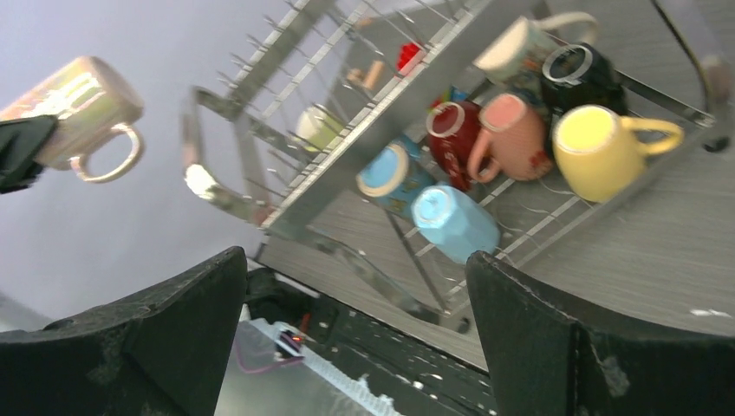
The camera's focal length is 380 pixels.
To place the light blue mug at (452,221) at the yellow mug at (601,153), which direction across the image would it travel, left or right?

Right

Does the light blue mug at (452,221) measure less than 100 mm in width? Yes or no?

Yes

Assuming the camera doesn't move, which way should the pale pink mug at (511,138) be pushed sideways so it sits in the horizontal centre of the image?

Left

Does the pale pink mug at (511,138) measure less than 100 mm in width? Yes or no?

Yes

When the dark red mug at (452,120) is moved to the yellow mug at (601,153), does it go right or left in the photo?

Right

